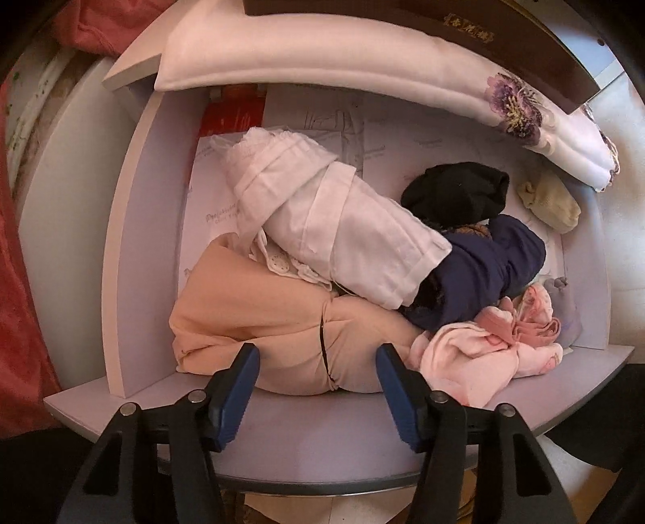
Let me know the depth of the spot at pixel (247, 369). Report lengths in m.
0.100 m or so.
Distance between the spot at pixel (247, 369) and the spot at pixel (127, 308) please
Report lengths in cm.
My estimate is 10.0 cm.
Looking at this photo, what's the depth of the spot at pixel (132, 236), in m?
The spot at pixel (132, 236) sits about 0.131 m away.
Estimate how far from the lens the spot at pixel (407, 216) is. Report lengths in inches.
Looks like 5.0 in.
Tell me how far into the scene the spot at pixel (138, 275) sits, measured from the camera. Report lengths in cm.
Estimated at 13.9 cm.
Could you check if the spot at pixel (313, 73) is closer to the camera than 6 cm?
No
